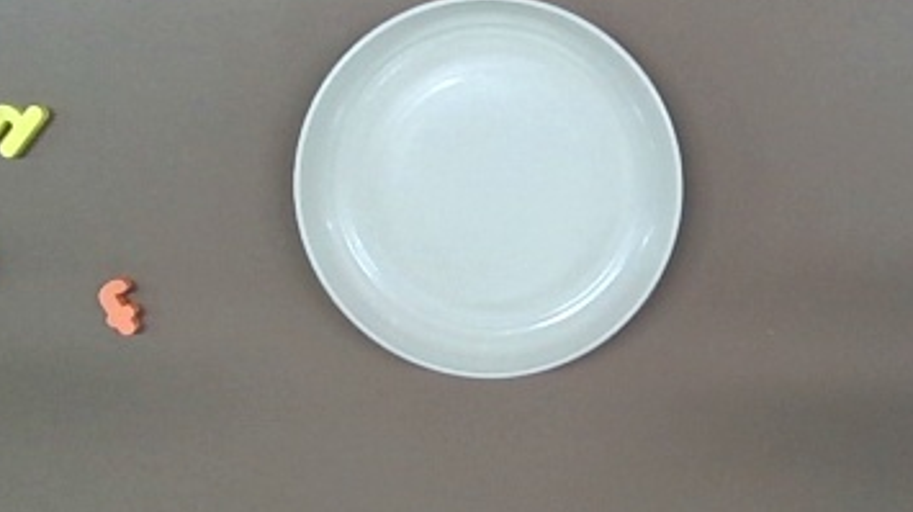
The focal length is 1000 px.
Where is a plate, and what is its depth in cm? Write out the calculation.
Pixel: (487, 150)
Opposite edges: (294, 186), (682, 186)
Size in pixels = 682 - 294 = 388 px
Actual size ≈ 19.9 cm
Distance from the camera = focal length * actual size / size in pixels = 1000 * 19.9 / 388 = 51.3 cm
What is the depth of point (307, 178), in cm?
51.2
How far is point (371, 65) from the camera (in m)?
0.508
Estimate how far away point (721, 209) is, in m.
0.535
